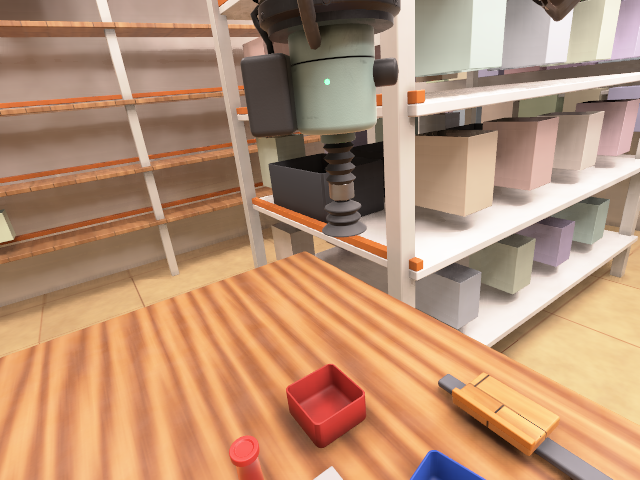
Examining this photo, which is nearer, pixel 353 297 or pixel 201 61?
pixel 353 297

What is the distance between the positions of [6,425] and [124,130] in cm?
275.1

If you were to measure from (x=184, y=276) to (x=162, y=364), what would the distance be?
7.606 ft

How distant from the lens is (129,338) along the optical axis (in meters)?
0.795

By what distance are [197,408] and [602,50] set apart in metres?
1.903

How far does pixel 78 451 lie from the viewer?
0.534m

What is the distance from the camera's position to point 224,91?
1725 millimetres

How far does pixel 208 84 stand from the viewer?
10.241ft

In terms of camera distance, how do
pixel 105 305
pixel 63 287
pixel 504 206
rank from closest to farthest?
pixel 504 206, pixel 105 305, pixel 63 287

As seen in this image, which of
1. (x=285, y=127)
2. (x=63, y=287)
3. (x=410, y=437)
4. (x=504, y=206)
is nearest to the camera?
(x=285, y=127)

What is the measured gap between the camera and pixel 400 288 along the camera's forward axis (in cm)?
105.7

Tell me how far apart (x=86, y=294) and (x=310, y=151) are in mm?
2430

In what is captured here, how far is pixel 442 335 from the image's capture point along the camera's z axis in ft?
2.298

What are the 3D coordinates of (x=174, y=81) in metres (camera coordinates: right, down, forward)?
(-1.197, -1.304, 2.969)

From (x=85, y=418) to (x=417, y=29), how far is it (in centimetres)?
130.7

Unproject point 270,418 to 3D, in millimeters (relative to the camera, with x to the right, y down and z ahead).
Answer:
(-76, 275, 556)

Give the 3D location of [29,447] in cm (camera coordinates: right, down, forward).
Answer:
(-44.2, 31.6, 54.9)

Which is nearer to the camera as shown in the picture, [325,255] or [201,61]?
[325,255]

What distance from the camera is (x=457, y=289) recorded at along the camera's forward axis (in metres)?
1.315

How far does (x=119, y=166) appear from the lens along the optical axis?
290.1 centimetres

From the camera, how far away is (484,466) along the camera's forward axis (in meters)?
0.454

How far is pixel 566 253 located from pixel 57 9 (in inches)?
137.27

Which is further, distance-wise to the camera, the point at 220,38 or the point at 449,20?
the point at 220,38
